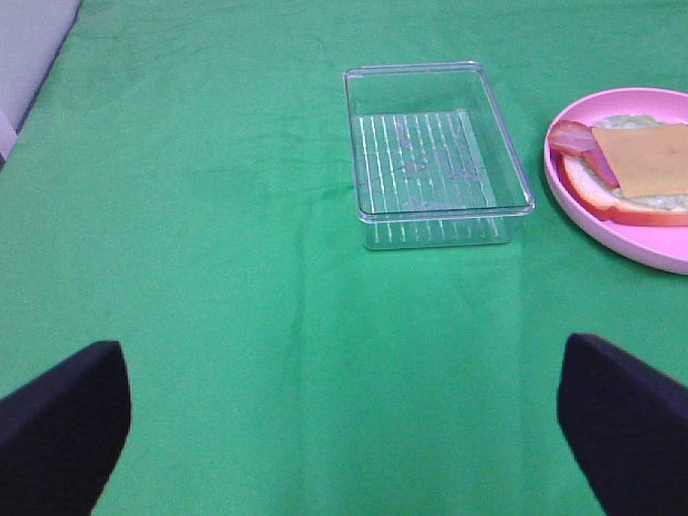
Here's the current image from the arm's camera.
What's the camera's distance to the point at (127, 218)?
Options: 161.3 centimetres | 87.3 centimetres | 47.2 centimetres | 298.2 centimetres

47.2 centimetres

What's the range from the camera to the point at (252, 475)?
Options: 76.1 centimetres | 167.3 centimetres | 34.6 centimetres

34.6 centimetres

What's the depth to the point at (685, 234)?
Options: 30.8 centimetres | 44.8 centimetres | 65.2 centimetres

44.8 centimetres

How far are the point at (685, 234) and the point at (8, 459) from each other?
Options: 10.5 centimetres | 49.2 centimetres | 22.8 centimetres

49.2 centimetres

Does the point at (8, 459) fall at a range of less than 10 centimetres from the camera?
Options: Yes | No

Yes

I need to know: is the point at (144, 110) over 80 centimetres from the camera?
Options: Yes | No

No

